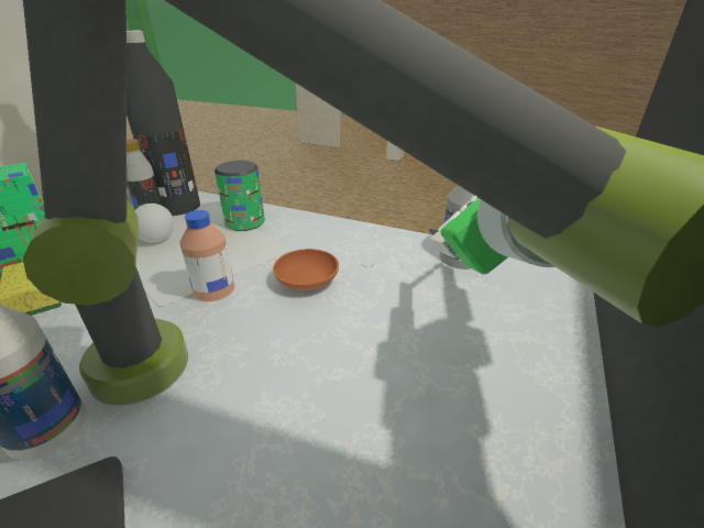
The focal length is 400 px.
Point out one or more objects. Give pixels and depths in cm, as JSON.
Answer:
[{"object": "bowl", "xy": [306, 268], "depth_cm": 62.1}, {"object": "can", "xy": [240, 195], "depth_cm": 69.0}, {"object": "bottle", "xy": [140, 177], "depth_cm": 69.4}, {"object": "ball", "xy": [154, 222], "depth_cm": 65.7}]

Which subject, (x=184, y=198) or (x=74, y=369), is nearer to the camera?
(x=74, y=369)

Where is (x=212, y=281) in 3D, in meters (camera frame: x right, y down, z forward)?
(-0.188, 0.023, 0.542)

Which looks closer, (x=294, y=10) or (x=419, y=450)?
(x=294, y=10)

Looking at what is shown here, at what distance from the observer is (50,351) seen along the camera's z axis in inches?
14.04

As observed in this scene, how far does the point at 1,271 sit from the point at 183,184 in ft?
1.01

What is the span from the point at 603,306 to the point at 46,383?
609 millimetres

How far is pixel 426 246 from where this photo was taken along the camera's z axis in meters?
0.68

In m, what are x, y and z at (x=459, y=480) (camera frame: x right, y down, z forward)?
(0.093, 0.188, 0.349)

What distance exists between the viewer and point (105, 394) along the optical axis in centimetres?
40.3

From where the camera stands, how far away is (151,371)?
0.41 m

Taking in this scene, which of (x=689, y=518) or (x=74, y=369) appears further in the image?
(x=74, y=369)

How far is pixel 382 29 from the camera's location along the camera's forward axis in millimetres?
200

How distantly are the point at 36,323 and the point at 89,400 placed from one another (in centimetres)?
11.8

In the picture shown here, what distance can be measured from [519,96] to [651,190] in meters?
0.07

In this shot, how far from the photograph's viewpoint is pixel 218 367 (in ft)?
1.50

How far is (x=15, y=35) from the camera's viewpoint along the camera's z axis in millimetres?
846

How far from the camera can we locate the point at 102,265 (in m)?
0.34
